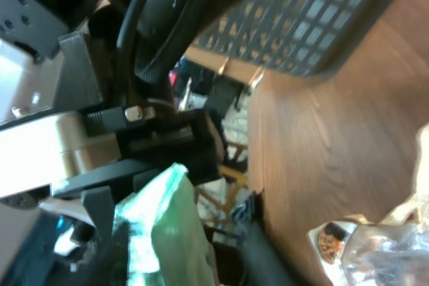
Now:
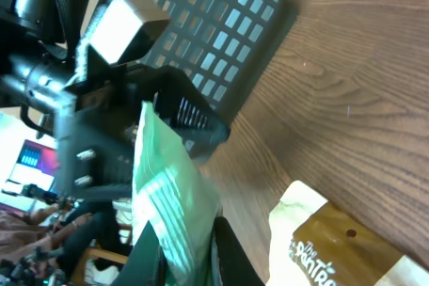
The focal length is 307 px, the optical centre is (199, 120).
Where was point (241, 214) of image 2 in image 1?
[374, 132]
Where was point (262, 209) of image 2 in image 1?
[405, 126]
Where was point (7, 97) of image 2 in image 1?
moved
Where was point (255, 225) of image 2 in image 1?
[392, 142]
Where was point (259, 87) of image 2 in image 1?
out of view
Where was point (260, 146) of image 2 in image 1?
[407, 56]
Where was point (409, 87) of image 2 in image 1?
out of view
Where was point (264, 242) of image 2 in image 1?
[405, 161]
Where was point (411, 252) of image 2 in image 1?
out of view
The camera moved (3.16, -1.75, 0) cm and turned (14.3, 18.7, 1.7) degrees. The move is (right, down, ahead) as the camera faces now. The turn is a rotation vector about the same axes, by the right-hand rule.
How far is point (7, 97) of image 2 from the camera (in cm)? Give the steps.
Match in image 1: it moved, so can't triangulate
Depth by eye: about 27.0 cm
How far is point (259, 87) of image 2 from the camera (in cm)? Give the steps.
Match in image 1: out of view, so can't triangulate
Depth by eye: about 50.2 cm
